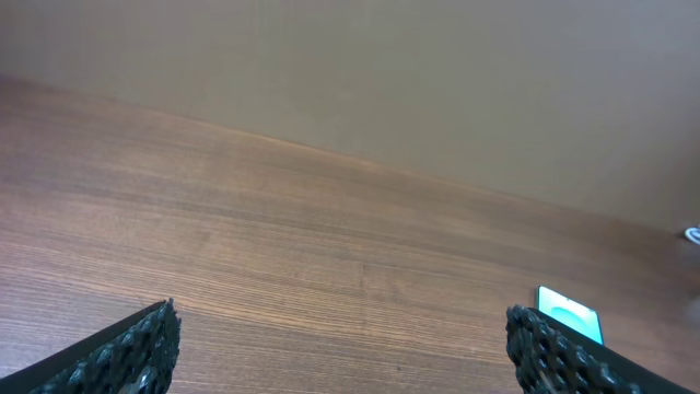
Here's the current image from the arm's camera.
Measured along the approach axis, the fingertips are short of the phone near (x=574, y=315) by 22.7 centimetres.
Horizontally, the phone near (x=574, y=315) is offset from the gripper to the right.
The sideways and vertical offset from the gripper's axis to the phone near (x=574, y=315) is 25.3 centimetres to the right and 22.1 centimetres down.
